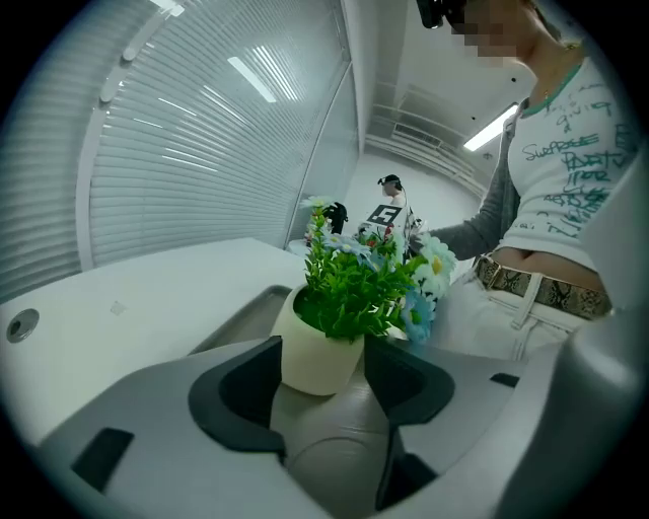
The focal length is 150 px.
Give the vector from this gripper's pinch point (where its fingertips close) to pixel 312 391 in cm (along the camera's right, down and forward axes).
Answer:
(-2.0, 8.1, 1.8)

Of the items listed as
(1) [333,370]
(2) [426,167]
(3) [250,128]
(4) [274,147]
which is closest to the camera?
(1) [333,370]

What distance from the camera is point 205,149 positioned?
0.350m

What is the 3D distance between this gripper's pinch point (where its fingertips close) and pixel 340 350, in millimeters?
27

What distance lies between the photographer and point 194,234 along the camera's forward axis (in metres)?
0.448

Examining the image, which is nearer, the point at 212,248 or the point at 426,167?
the point at 212,248

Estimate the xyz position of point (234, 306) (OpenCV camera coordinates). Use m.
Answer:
(-0.151, 0.077, 0.230)

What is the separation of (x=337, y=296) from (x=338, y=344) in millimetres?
41

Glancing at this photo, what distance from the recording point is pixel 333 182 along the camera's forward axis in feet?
5.987

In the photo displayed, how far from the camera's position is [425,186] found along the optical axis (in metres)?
2.827

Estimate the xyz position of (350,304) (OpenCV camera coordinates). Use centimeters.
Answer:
(2.0, 3.5, 12.0)

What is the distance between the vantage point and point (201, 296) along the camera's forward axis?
0.217 m

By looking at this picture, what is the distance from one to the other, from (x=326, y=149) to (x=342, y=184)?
1.212m

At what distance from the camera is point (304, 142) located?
0.856 metres

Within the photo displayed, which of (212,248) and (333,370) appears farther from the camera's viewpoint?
(212,248)

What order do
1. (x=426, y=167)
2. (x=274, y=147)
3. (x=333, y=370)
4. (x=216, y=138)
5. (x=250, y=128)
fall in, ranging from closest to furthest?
(x=333, y=370) < (x=216, y=138) < (x=250, y=128) < (x=274, y=147) < (x=426, y=167)

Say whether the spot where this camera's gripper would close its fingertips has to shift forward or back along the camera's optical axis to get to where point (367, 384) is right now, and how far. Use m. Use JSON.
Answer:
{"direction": "forward", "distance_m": 0.049}

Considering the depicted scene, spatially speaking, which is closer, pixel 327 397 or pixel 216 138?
pixel 327 397

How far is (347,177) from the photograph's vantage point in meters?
2.484

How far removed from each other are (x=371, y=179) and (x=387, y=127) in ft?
4.034

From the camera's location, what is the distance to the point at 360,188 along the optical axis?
304.0cm

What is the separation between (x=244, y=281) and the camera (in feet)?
1.021

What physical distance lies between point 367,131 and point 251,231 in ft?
10.798

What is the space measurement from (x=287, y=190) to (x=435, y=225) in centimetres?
333.5

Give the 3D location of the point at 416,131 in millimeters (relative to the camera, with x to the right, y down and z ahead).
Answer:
(1672, -2382, 2057)

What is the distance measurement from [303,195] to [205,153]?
85.9 cm

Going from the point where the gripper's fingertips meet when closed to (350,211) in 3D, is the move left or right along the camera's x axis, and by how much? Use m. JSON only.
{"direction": "right", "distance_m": 0.528}
